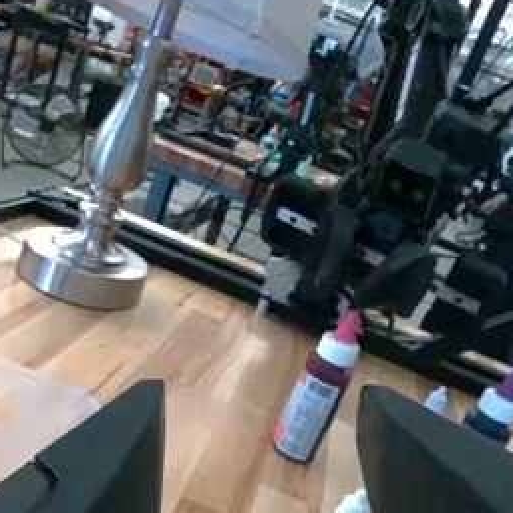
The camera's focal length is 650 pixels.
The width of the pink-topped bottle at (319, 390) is 3.5 cm.
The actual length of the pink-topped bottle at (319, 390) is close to 11.9 cm.
